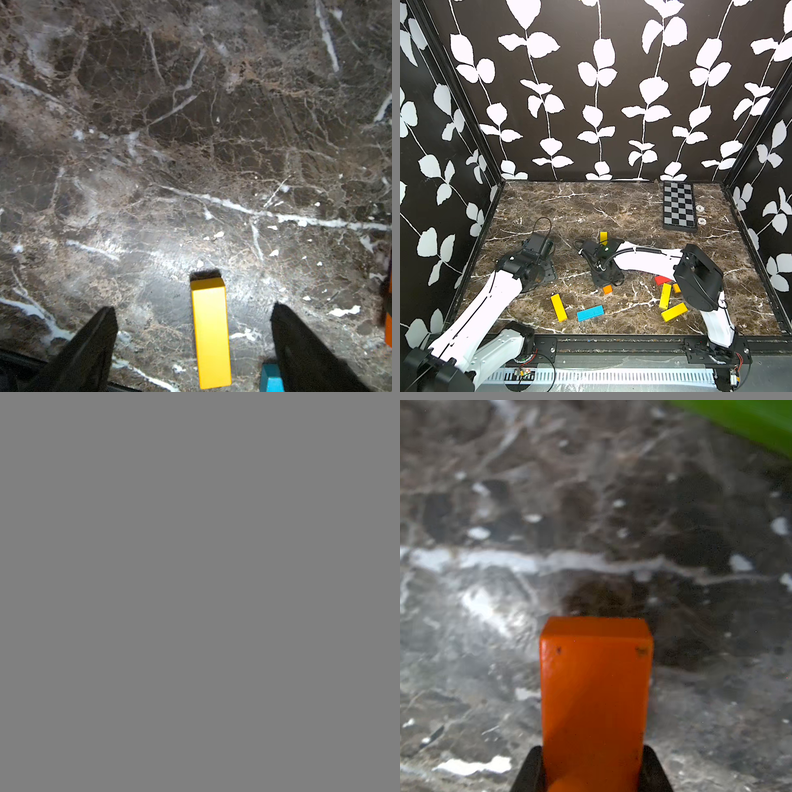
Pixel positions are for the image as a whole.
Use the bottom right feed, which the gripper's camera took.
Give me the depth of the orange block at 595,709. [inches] 2.8 inches
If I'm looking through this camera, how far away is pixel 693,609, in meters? 0.085 meters
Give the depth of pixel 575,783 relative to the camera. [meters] 0.078 meters
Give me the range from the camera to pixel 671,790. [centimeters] 7.2 centimeters
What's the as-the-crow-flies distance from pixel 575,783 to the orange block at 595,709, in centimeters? 2.4 centimeters
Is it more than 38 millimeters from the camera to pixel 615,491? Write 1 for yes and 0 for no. 1
